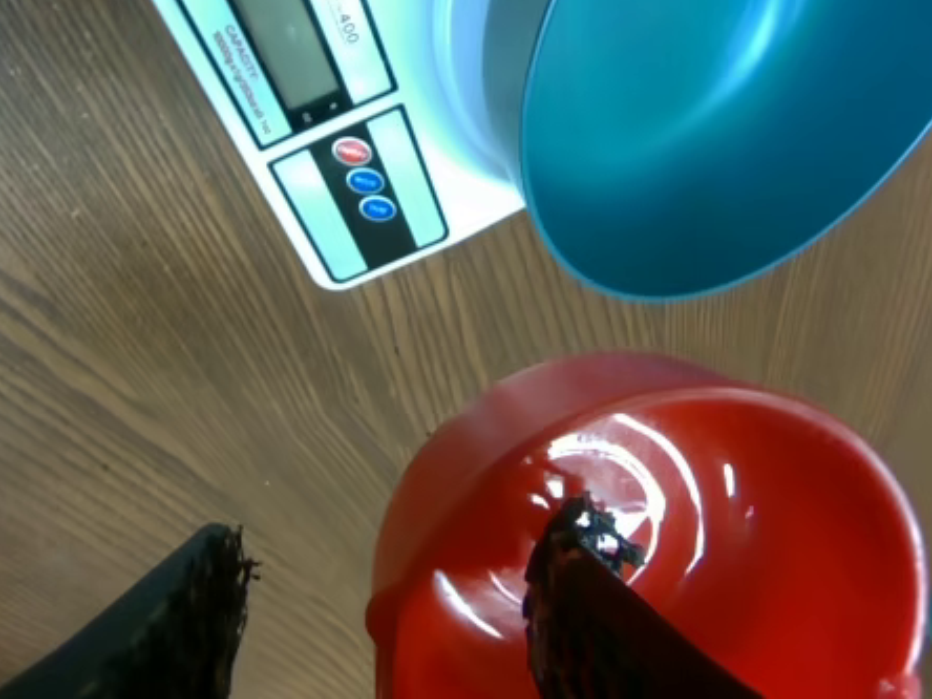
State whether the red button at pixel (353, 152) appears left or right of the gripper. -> It's left for the red button at pixel (353, 152).
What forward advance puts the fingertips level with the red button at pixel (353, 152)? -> I'd say 19.2 cm.
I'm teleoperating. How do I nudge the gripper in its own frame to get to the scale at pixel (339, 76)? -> Move the gripper 1.9 cm left, 4.4 cm up and 18.2 cm forward.
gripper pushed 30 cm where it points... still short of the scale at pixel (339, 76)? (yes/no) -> No
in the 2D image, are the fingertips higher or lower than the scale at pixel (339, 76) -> In the 2D image, the fingertips appear lower than the scale at pixel (339, 76).
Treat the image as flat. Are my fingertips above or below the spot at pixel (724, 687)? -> In the image, the fingertips are above the spot at pixel (724, 687).
